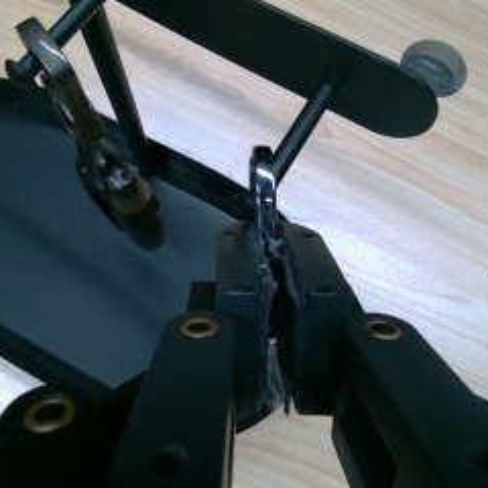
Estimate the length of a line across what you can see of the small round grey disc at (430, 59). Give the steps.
Actual size ≈ 5.0 cm
Endpoints: (412, 44), (463, 86)
Size in pixels = √((463 − 412)² + (86 − 44)²) = 66 px
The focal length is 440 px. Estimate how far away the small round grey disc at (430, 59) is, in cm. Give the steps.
Distance from the camera = focal length × actual size / size in pixels = 440 × 5.0 / 66 = 33.3 cm
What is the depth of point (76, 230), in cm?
29.4
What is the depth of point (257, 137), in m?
0.316
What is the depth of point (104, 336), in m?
0.278
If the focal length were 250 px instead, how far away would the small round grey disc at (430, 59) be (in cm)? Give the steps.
Distance from the camera = focal length × actual size / size in pixels = 250 × 5.0 / 66 = 18.9 cm
